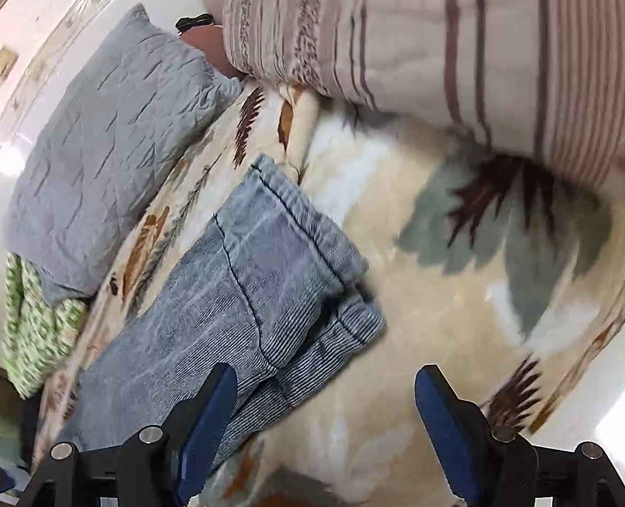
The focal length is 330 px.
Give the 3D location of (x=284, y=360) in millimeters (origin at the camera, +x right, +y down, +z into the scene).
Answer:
(-13, 48, 144)

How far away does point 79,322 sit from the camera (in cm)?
62.0

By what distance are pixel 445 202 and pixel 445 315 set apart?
2.17 inches

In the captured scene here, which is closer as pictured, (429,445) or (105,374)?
(429,445)

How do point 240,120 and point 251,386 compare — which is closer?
point 251,386

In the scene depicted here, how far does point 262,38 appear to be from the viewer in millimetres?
345

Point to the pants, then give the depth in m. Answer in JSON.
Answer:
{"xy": [230, 300], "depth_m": 0.189}

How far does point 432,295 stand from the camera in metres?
0.141

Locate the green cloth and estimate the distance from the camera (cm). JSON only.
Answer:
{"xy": [37, 326], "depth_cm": 58.6}

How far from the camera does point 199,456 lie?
0.238 ft

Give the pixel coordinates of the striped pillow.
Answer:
(505, 19)

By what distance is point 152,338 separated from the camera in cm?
24.2

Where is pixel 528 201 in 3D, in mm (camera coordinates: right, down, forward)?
(98, -26, 128)

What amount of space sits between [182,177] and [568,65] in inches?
22.34

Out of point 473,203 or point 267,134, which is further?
point 267,134

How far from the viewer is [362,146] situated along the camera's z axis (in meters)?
0.207

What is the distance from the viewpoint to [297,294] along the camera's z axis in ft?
0.496

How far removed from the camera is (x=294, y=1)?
9.54 inches

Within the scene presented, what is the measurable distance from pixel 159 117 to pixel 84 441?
22.24 inches

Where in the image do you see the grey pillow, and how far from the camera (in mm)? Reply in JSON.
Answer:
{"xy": [112, 149], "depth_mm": 562}

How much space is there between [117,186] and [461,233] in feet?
2.125
